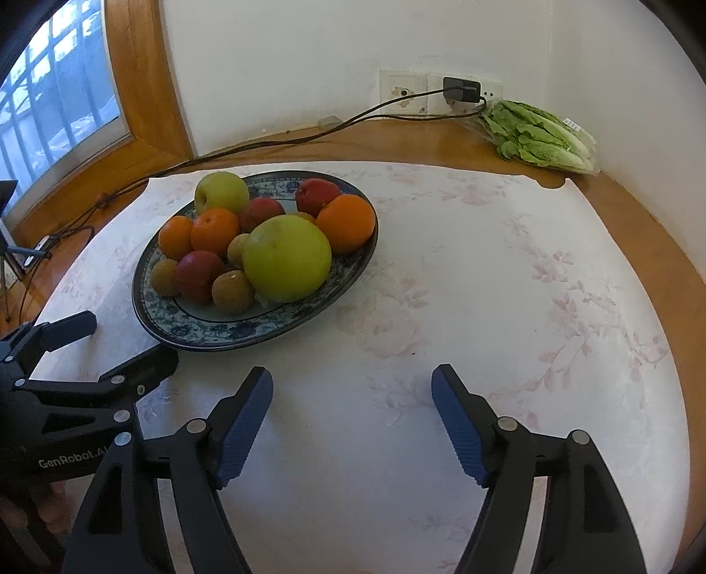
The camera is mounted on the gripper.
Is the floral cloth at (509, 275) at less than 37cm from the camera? yes
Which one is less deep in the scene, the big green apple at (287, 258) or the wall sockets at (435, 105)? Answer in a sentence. The big green apple sits closer.
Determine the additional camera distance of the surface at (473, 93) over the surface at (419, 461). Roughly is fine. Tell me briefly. Just about 25cm.
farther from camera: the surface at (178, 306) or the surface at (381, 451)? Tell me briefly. The surface at (178, 306), I'd say.
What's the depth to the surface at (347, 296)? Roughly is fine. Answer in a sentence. Its depth is about 16cm.
